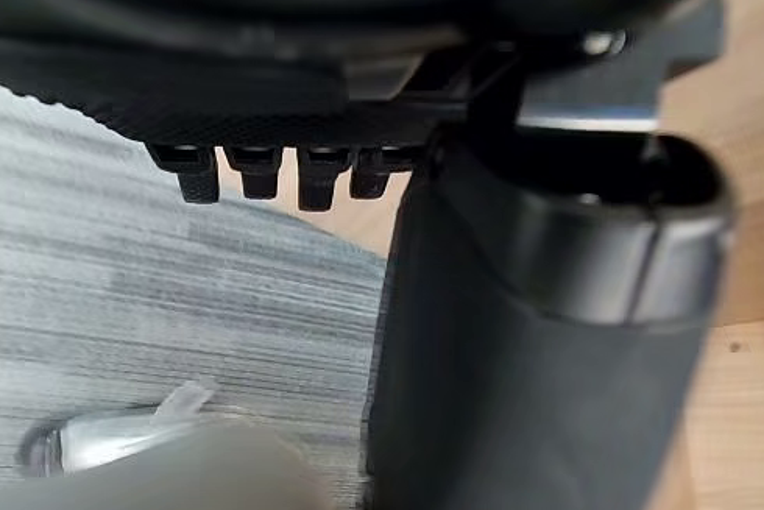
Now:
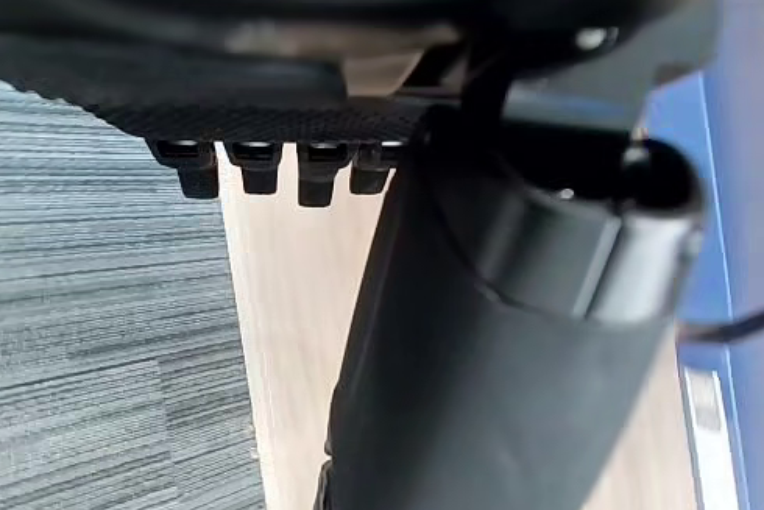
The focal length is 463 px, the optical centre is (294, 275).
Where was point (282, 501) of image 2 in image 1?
out of view
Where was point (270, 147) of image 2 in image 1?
on the gripper
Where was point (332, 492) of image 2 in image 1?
on the gripper
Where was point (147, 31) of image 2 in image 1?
on the gripper
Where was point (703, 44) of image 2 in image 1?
on the gripper
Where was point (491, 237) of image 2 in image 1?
on the gripper
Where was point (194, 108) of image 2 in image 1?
on the gripper
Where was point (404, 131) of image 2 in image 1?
on the gripper
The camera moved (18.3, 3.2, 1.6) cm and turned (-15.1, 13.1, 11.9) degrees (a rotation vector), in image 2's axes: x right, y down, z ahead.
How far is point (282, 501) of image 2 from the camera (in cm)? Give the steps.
Match in image 1: out of view, so can't triangulate
Depth ~ 62.1 cm
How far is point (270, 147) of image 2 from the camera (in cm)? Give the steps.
Match in image 1: it moves with the camera, so can't triangulate
Depth ~ 12.0 cm
